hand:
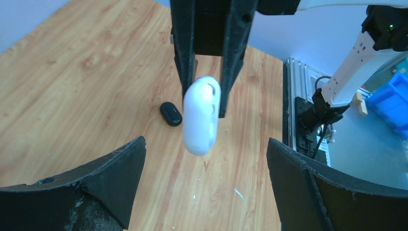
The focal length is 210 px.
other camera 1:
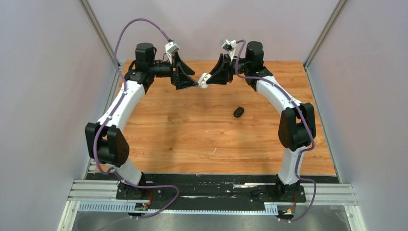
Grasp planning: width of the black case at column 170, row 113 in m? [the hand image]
0.038 m
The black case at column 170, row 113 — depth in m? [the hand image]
0.489 m
